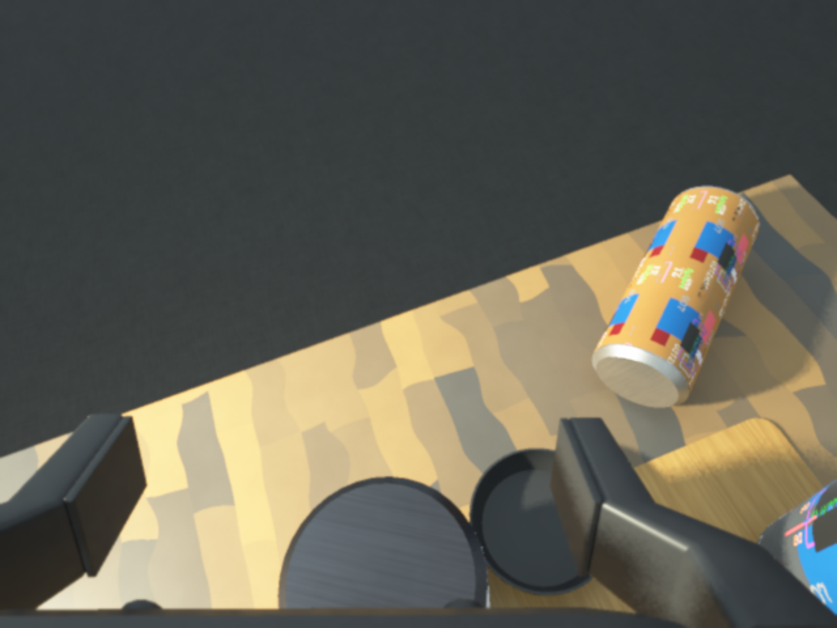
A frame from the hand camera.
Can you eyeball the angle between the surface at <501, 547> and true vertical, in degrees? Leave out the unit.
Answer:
90
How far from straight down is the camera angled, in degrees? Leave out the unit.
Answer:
33
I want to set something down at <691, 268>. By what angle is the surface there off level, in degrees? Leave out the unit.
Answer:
3
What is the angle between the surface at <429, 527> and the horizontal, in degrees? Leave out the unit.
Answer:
0
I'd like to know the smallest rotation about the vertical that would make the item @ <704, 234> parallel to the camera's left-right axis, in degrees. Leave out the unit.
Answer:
58
